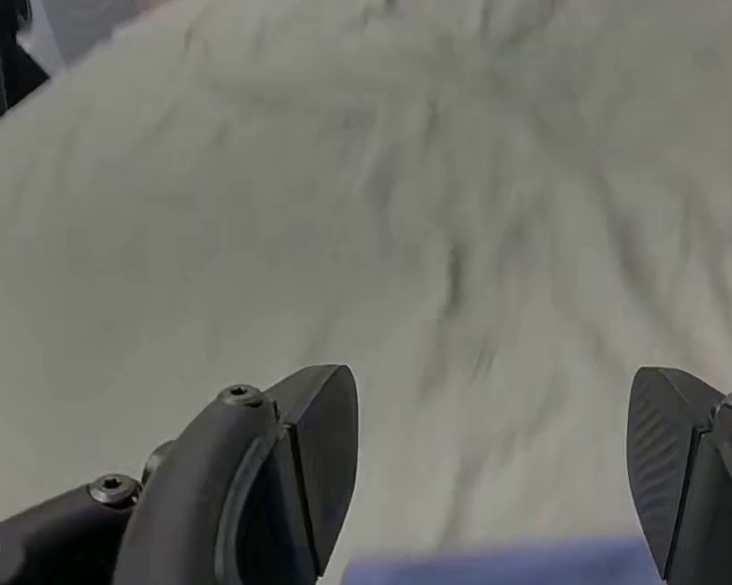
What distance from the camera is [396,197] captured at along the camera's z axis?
0.397 meters

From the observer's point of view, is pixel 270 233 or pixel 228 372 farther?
pixel 270 233

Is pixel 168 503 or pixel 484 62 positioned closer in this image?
pixel 168 503

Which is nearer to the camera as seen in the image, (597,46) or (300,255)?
(300,255)

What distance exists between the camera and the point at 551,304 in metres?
0.301

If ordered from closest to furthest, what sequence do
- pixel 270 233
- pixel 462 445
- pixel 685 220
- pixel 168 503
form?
pixel 168 503
pixel 462 445
pixel 685 220
pixel 270 233

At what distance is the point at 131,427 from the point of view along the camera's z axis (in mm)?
312

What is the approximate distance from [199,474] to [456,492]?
19.7cm

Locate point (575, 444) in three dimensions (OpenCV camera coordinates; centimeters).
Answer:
(10.2, 8.4, 24.4)

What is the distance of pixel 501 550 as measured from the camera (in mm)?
223

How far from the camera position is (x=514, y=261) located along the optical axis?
329 millimetres

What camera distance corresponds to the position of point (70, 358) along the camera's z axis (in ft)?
1.171

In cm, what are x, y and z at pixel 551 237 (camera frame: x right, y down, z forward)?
(12.8, -3.5, 33.3)

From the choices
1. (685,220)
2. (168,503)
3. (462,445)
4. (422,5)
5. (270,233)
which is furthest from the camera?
(422,5)

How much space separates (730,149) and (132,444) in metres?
0.508

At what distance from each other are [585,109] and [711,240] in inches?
7.63

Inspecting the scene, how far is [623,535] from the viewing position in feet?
0.685

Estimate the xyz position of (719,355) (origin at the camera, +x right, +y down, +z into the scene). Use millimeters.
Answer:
(197, 48, 245)

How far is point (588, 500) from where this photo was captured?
0.739ft

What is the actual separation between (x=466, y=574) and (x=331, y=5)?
31.79 inches

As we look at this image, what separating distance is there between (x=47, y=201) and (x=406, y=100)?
1.390 feet

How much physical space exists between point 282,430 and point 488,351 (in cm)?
21.8

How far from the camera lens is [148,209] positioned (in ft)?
1.507
